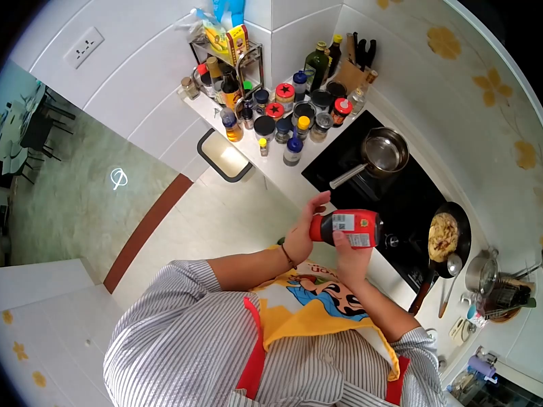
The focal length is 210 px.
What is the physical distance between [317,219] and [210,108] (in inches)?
27.57

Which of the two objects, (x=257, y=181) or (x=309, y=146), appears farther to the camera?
(x=257, y=181)

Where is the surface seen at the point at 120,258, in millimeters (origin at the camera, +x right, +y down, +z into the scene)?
(-1540, 513, 1672)

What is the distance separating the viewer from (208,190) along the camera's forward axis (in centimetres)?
161.1

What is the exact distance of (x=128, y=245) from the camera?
165.6 cm

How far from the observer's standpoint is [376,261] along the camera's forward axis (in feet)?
2.32

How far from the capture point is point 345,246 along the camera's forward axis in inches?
14.20

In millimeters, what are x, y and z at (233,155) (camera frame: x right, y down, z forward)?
(-199, -252, 1078)

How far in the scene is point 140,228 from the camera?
1.64 m

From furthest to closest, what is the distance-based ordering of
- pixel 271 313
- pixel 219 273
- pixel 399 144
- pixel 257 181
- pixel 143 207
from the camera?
pixel 143 207 > pixel 257 181 > pixel 399 144 > pixel 219 273 > pixel 271 313

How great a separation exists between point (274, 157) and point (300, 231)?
445mm

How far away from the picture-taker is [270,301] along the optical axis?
297 mm

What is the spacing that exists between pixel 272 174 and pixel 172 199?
1.22 metres

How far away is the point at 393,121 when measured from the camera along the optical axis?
0.76 m

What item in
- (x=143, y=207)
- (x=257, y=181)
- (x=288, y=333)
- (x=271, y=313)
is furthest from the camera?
(x=143, y=207)

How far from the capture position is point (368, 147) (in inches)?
29.26

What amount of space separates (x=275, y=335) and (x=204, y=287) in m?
0.21

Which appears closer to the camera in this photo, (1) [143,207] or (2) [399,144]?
(2) [399,144]

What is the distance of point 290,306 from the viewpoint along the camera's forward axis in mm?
288

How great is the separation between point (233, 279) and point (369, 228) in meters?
0.27

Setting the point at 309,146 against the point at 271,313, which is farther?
the point at 309,146

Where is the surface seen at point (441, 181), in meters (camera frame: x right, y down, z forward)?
(0.796, -0.119, 0.751)

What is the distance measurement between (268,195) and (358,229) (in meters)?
1.04
